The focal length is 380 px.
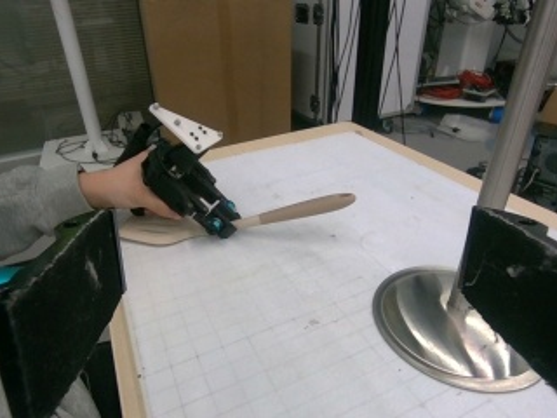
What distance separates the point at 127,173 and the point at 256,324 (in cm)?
24.5

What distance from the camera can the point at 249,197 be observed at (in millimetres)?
578

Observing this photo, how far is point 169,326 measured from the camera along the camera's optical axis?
0.358m

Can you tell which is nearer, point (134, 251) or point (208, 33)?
point (134, 251)

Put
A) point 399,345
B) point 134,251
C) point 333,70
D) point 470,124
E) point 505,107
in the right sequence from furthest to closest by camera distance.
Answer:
point 470,124, point 333,70, point 134,251, point 399,345, point 505,107

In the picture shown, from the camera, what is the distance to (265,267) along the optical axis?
434mm

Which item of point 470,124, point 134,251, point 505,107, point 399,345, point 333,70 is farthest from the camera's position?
point 470,124

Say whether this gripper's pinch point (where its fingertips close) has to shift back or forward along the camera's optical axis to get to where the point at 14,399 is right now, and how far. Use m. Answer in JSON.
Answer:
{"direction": "back", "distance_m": 0.057}

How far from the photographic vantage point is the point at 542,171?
168.1 centimetres

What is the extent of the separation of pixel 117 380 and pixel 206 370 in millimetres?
74

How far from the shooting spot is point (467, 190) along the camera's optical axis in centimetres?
57.9

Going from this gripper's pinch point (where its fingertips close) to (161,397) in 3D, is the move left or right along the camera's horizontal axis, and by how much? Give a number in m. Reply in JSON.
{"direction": "left", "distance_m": 0.095}

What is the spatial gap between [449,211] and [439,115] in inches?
124.57

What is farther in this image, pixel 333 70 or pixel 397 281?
pixel 333 70

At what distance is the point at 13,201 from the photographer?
0.413 metres

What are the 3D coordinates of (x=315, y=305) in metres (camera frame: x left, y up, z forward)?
(-0.037, -0.097, 0.382)

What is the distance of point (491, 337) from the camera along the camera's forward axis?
0.339 meters

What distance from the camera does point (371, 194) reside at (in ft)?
1.888

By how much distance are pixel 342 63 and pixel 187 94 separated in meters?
0.842

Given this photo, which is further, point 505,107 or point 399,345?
point 399,345

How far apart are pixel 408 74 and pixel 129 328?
275.6 centimetres

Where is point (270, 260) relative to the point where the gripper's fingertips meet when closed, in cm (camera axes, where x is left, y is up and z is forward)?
(1.0, -5.4, 33.2)

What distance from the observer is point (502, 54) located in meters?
3.563

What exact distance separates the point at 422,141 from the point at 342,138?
2.301 meters

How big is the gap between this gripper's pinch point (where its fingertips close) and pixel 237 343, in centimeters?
25.9

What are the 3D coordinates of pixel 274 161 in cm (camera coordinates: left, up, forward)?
(0.9, 8.7, 69.1)

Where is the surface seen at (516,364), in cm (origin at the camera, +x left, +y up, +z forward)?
(-19.0, -12.5, 31.7)
